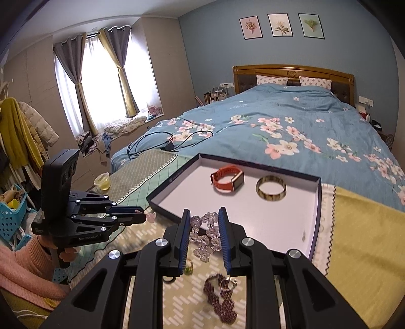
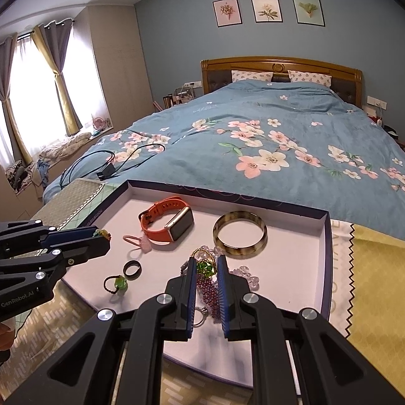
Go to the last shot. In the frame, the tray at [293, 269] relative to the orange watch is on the right.
